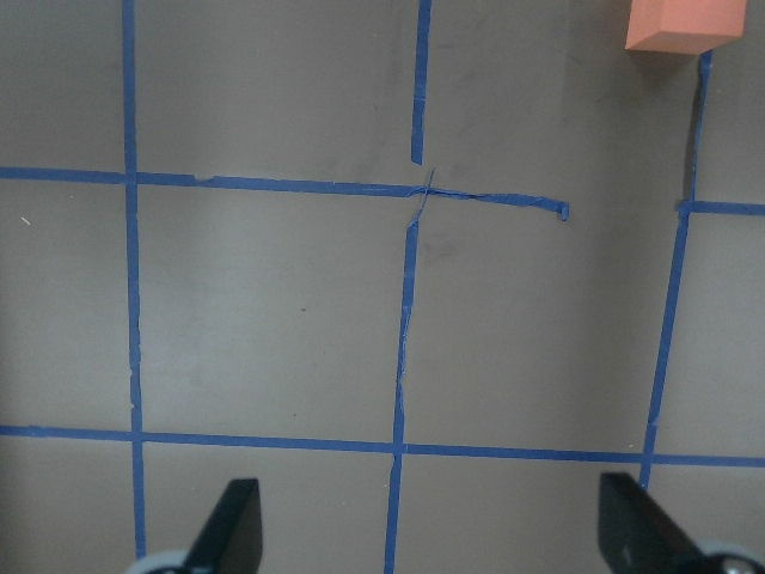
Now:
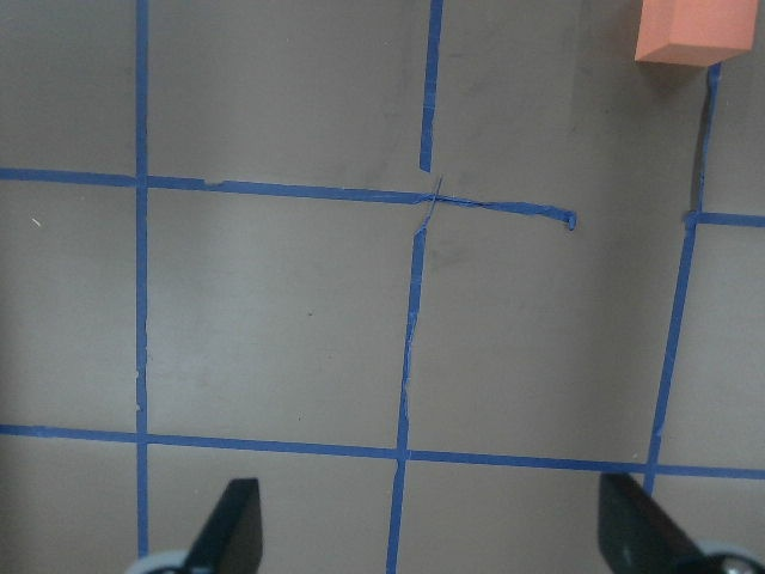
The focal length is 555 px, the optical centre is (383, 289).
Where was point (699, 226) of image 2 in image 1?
[692, 215]
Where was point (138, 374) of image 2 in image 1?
[131, 373]
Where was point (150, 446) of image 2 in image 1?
[145, 444]
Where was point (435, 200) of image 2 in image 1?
[427, 192]
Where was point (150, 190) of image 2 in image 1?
[139, 187]
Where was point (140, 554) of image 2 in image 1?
[138, 554]
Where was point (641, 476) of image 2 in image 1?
[637, 467]
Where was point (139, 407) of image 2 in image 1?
[133, 405]
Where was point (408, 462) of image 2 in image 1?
[404, 456]
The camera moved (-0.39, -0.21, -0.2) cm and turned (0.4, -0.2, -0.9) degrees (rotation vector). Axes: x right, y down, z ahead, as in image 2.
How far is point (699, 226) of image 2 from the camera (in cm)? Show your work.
Match in image 1: (692, 215)
Lens distortion: small
Without the rotation = (692, 215) rotated by (-0.4, 0.2, 0.9) degrees = (695, 224)
Shift in x = 695 - 699 = -4 px, too small to triangulate
Estimated depth ≈ 48.6 cm
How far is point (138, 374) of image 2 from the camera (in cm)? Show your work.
Match in image 1: (131, 373)
Lens distortion: small
Without the rotation = (131, 373) rotated by (-0.4, 0.2, 0.9) degrees = (132, 373)
Shift in x = 132 - 138 = -6 px, too small to triangulate
Estimated depth ≈ 50.9 cm
